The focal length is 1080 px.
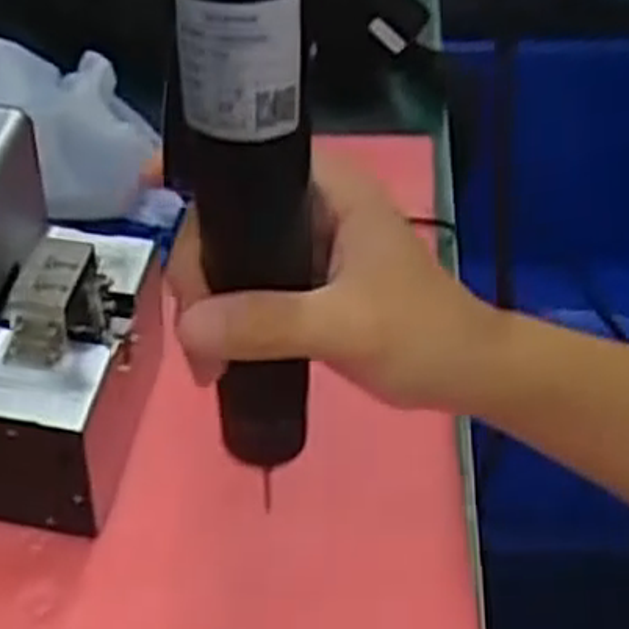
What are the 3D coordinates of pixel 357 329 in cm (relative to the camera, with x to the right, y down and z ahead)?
(1.3, 0.5, 35.0)

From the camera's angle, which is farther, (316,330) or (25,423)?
(25,423)

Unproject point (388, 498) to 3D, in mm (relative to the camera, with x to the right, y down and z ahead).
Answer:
(35, 88, 520)

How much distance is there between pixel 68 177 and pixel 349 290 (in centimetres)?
27.9

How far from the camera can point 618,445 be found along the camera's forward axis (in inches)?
16.42

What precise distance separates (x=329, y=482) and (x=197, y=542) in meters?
0.069

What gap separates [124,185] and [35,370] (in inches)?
6.81

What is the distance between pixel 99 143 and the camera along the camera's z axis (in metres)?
0.575

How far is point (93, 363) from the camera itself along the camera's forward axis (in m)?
0.456

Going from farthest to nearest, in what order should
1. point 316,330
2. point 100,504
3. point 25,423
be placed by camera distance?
point 100,504
point 25,423
point 316,330

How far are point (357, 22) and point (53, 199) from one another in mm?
254

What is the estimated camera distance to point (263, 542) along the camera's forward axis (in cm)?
49.8

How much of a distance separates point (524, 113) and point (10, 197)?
75.3 cm

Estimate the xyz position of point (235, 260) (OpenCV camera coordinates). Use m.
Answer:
(-0.030, -0.020, 0.401)

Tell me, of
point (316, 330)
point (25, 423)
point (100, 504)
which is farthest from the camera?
point (100, 504)

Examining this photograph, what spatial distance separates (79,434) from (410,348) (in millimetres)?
149

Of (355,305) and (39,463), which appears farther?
(39,463)

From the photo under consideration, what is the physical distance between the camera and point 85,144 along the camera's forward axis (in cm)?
57.4

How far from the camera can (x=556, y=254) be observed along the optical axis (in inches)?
47.83

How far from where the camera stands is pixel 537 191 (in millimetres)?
1167

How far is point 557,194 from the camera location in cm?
118.4

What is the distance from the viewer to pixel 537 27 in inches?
46.96
